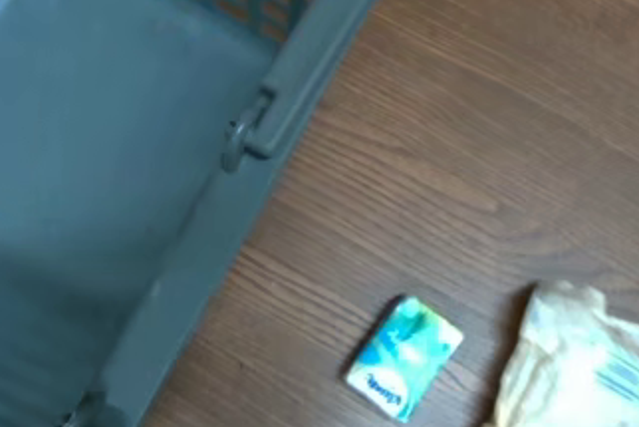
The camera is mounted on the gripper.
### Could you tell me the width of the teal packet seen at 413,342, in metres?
0.049 metres

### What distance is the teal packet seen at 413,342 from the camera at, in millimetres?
437 millimetres

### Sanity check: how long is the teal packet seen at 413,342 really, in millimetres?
72 millimetres

